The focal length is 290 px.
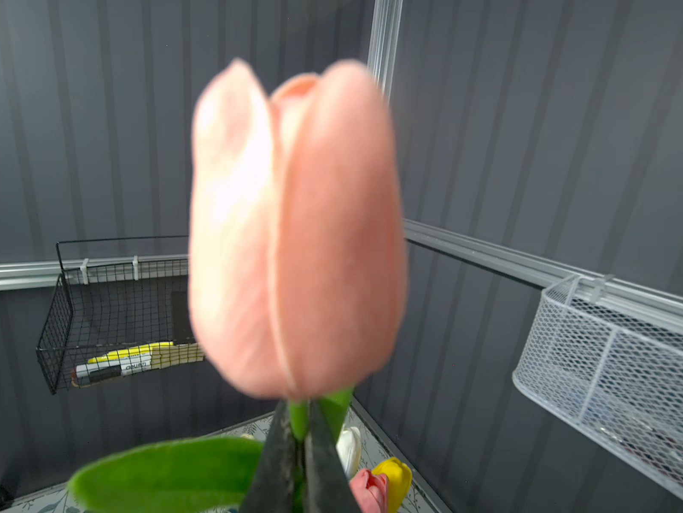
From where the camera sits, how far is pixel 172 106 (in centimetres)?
43.7

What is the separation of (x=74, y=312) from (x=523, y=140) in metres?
0.734

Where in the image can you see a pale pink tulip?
(296, 231)

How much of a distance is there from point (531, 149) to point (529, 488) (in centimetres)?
45.7

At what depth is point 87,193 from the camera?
40.2 centimetres

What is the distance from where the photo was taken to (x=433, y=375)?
1.903ft

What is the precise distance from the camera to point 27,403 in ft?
1.412

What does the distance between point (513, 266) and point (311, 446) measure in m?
0.445

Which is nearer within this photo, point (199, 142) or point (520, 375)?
point (199, 142)

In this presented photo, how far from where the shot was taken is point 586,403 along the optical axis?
0.311 meters

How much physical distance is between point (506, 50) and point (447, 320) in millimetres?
397

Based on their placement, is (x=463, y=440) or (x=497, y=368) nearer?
(x=497, y=368)

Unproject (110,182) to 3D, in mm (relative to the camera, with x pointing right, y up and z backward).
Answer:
(-375, 111, -415)

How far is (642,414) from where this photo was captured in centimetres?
28.7

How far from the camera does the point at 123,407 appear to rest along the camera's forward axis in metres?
0.522

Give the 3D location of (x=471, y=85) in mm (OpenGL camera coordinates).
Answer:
(199, 251, -481)

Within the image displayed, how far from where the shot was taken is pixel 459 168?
0.506 metres

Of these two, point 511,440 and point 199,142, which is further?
point 511,440
